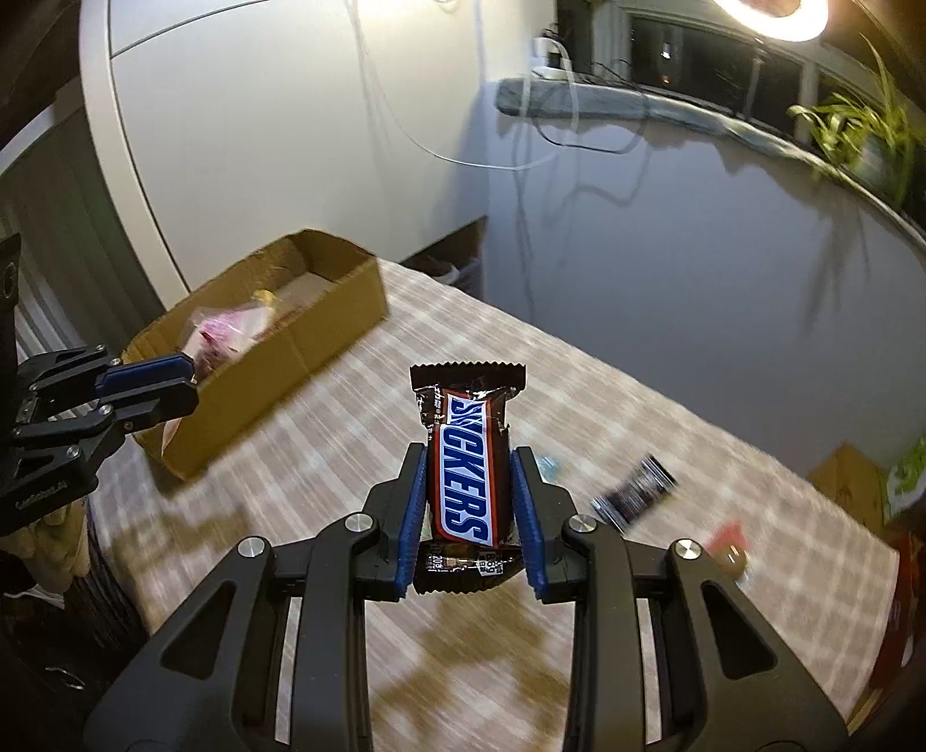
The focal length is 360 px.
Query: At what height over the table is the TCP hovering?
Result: 9.0 cm
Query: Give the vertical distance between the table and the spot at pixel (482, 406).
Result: 11.2 cm
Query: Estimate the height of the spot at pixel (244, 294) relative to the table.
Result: 2.5 cm
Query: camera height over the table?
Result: 20.9 cm
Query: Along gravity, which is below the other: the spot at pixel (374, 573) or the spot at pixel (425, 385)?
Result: the spot at pixel (425, 385)
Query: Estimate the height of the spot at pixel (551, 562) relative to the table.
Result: 12.8 cm
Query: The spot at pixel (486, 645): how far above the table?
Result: 0.0 cm
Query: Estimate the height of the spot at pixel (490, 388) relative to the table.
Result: 11.1 cm
